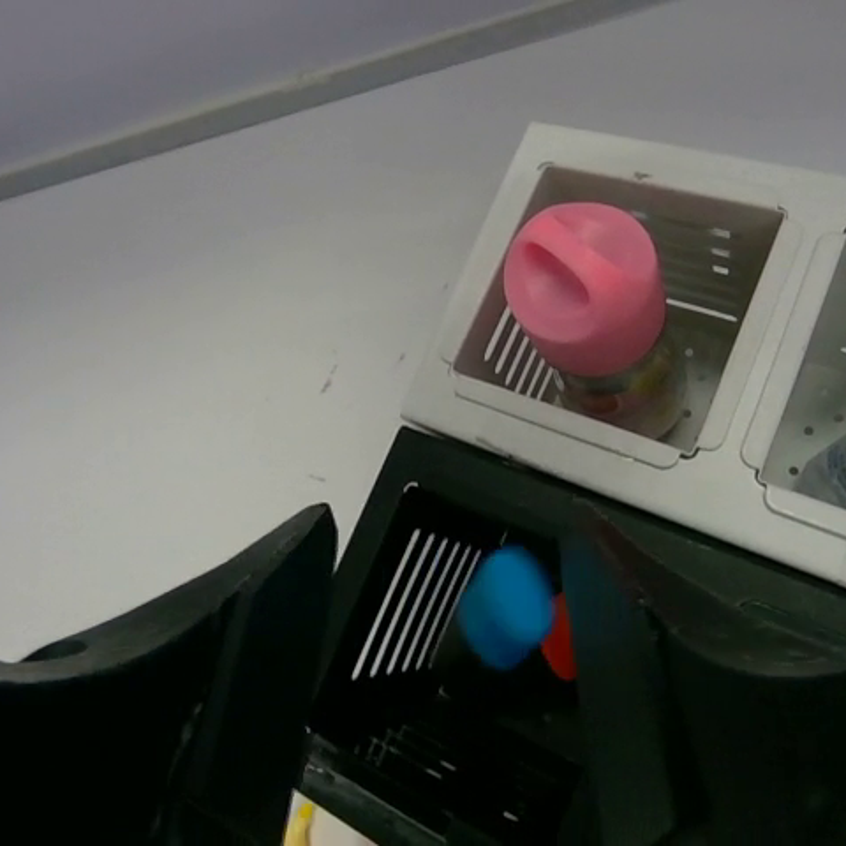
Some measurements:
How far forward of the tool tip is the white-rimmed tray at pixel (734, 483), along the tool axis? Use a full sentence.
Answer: Along the tool axis, the white-rimmed tray at pixel (734, 483) sits beyond the tool tip by 2.3 centimetres.
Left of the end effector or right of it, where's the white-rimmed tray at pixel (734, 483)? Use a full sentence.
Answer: Horizontally, the white-rimmed tray at pixel (734, 483) is offset from the gripper to the right.
